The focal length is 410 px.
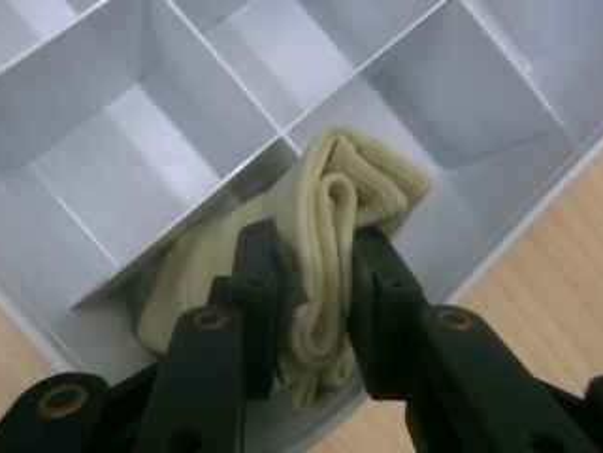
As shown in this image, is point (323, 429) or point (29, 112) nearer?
point (323, 429)

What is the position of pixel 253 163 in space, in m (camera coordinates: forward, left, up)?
(0.122, 0.015, 0.019)

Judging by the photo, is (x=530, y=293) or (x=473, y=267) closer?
(x=473, y=267)

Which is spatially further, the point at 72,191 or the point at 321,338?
the point at 72,191

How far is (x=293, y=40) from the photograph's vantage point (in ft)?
0.60

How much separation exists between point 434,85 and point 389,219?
9.8 centimetres

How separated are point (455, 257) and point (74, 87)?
13.5 centimetres

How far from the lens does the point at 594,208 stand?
0.708ft

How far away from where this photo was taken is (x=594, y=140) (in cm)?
12.2

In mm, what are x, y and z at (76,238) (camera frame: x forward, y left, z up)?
(148, 85, -5)

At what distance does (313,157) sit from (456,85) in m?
0.10

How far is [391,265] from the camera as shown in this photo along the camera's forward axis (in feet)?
0.27

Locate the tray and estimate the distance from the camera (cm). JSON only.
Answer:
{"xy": [31, 327], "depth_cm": 7.9}

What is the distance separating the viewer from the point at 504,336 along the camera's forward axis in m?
0.20

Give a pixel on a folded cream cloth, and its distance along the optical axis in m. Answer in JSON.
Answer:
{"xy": [342, 201], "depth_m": 0.095}

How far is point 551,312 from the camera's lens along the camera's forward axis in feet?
0.67

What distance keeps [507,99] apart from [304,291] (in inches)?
4.55

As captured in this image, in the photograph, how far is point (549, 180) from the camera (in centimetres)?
12.1

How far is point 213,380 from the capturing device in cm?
5.5
